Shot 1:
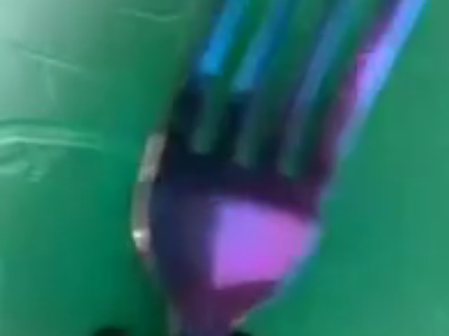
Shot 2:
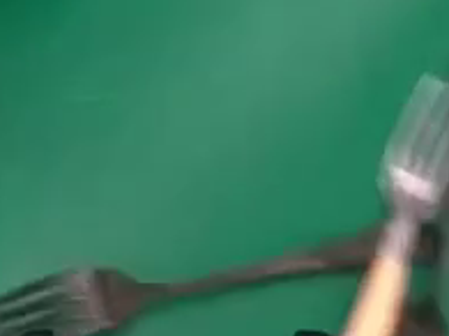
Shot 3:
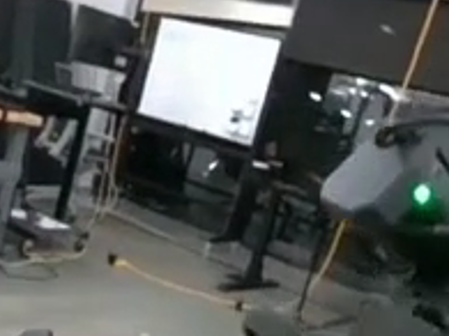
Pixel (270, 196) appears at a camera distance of 514.1 cm.
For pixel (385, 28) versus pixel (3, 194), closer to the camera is pixel (3, 194).
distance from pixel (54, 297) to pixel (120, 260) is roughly 112.1 cm
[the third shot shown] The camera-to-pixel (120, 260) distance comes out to 473.6 cm.
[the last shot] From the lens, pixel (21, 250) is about 420.9 cm away.
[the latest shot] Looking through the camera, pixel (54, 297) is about 363.2 cm away.
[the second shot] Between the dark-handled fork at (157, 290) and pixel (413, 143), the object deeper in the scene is pixel (413, 143).
